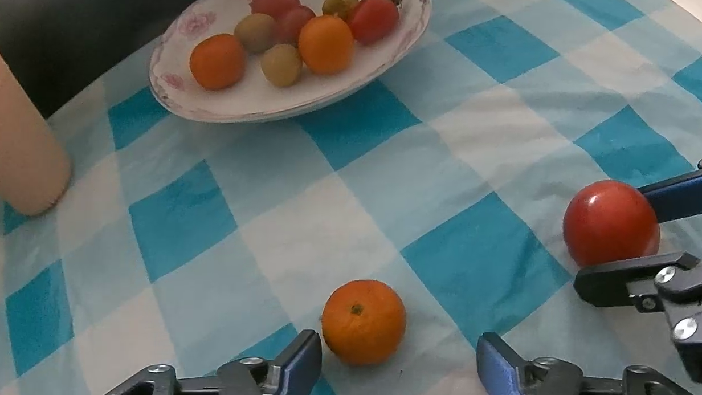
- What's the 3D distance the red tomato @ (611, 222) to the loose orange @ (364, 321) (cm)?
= 9.7
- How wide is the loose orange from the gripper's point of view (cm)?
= 3.0
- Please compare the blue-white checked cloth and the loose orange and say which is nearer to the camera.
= loose orange
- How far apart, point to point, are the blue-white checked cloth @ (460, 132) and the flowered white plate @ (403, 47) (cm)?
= 5.4
